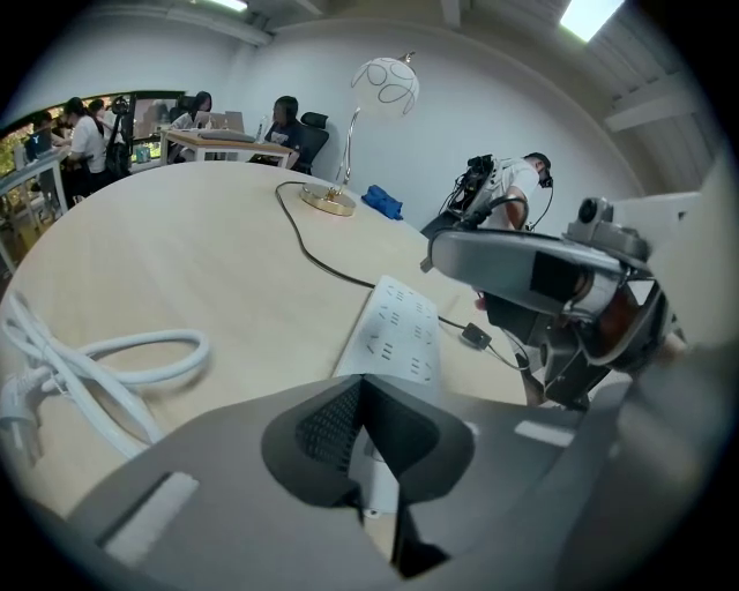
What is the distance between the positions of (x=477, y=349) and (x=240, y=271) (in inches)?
13.59

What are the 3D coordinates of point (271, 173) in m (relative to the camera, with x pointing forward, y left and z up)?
(0.437, 0.296, 0.373)

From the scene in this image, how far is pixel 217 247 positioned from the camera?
6.33 inches

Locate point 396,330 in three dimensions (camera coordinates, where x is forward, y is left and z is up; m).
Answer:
(0.163, -0.028, -0.035)

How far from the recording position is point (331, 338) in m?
0.153

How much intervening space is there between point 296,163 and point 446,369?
193.7 cm

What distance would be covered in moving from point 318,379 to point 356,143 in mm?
2063

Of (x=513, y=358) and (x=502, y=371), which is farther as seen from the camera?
(x=513, y=358)

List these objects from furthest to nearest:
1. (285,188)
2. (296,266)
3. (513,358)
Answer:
(285,188)
(513,358)
(296,266)

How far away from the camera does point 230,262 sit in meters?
0.156

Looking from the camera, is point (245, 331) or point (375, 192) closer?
point (245, 331)

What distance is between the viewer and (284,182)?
40.1cm

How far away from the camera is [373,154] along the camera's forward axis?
4.736 ft

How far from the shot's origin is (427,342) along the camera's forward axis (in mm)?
170

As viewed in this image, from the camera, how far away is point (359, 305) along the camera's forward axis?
0.201 metres

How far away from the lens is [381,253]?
335mm

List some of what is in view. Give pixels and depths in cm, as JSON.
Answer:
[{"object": "strip", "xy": [397, 330], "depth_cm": 16.3}]

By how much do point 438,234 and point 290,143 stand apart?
1.841 metres
